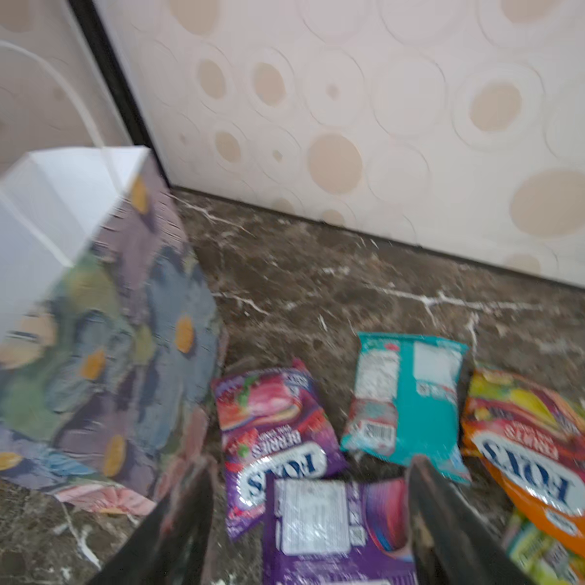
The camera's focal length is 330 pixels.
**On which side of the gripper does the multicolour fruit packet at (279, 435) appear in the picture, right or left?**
left

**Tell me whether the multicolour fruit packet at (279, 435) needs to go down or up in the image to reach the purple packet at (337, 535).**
down

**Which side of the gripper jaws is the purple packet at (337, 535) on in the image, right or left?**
right

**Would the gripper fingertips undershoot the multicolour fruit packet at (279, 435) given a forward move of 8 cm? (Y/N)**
Y

